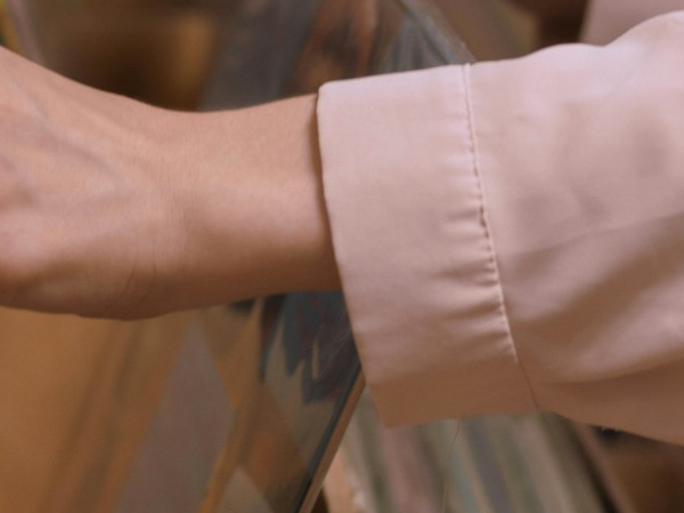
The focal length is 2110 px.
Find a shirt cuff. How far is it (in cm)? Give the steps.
Pixel: (417, 247)
Edge pixels: (380, 78), (452, 417)
Span in pixels = sqrt((452 - 380)^2 + (417 - 78)^2) = 347 px
Actual span ≈ 10.5 cm
Depth = focal length * actual span / span in pixels = 2110 * 10.5 / 347 = 63.8 cm
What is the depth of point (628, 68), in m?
0.643
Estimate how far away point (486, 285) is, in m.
0.637
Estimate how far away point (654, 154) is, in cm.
62.7
